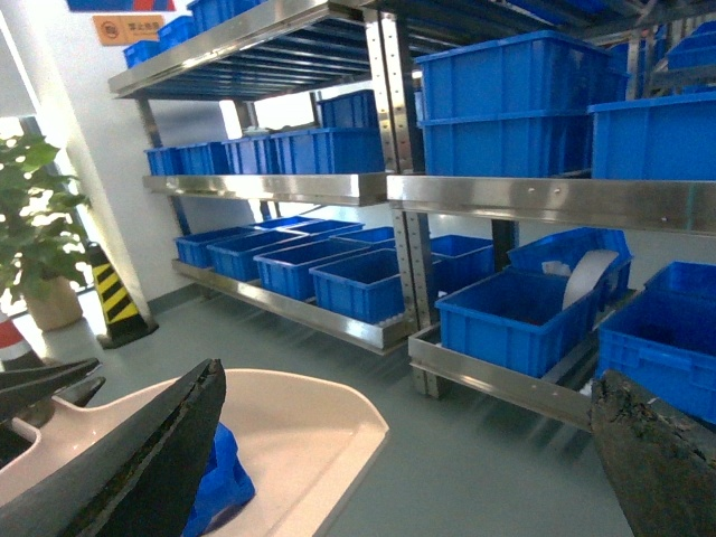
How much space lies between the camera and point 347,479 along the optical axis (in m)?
0.27

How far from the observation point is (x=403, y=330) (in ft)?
5.45

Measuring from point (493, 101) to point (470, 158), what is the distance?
14.9 cm

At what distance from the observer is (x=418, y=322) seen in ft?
5.33

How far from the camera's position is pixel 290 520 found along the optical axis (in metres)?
0.24

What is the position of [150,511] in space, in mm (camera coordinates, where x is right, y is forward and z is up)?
(-35, 71, -38)

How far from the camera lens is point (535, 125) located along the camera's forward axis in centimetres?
100.7

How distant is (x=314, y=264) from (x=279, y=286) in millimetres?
239

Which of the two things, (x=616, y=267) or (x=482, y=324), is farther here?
(x=616, y=267)

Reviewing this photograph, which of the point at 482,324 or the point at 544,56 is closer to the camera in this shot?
the point at 544,56

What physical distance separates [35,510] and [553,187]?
1067mm

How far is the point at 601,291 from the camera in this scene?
151.3 cm

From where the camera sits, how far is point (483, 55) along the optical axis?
1035 millimetres

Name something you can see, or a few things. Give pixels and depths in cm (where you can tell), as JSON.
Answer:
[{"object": "potted plant", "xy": [39, 224]}, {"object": "grey floor", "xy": [470, 482]}, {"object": "striped cone", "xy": [113, 295]}, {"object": "tray", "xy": [303, 437], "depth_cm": 31.0}, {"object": "upright post", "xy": [397, 168]}]

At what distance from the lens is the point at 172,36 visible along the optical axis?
6.865ft

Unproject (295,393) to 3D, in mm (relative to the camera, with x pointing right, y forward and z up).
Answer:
(-50, 320, -83)

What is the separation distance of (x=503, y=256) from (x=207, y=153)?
147.3 centimetres

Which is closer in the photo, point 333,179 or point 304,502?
point 304,502
